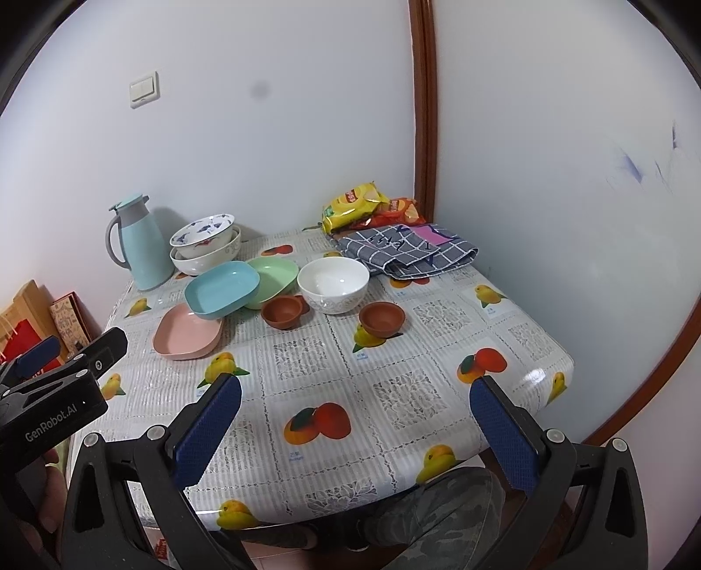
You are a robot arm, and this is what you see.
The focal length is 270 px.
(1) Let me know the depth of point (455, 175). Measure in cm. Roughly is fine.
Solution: 69 cm.
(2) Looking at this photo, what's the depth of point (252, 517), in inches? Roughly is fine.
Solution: 8 in.
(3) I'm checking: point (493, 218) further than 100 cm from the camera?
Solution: No.
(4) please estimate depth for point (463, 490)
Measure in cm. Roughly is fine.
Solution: 34 cm.
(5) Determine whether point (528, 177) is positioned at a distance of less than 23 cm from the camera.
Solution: No.
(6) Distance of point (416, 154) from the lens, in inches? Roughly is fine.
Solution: 30 in.
